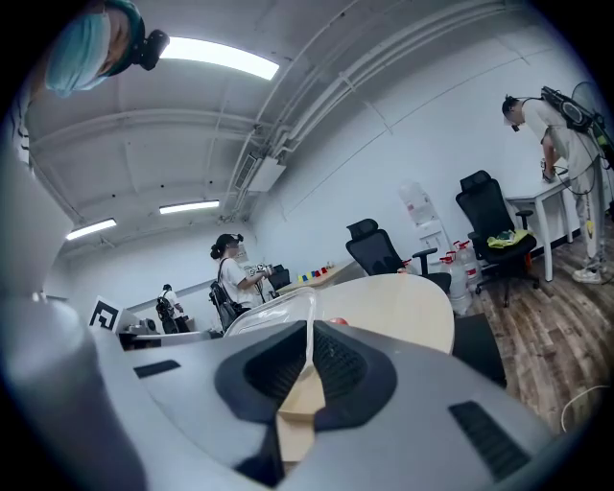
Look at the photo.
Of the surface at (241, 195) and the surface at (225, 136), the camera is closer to the surface at (225, 136).
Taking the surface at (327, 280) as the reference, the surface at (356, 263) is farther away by 1.4 feet.
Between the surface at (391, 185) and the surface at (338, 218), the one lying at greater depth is the surface at (338, 218).
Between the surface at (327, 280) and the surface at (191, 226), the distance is 14.3 feet.
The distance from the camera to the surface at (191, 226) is 11.9 feet.
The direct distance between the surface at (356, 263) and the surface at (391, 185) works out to 3.8 feet.
